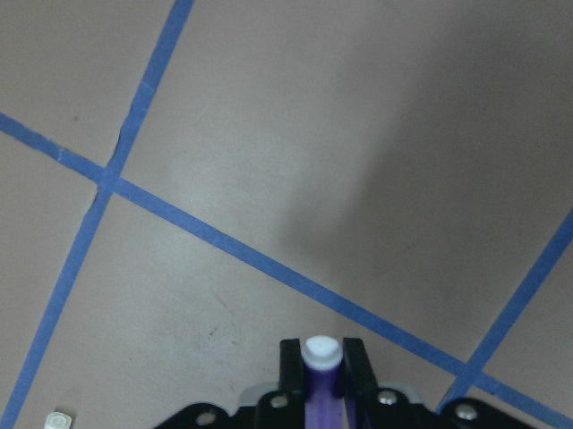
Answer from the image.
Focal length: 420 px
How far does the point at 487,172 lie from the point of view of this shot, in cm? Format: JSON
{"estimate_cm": 22.6}

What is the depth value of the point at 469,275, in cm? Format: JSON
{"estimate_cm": 23.8}

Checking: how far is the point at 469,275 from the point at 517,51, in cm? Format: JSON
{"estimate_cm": 12.3}

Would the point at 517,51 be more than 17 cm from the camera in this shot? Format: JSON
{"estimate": true}

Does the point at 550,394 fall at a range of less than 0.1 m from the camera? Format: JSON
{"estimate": false}

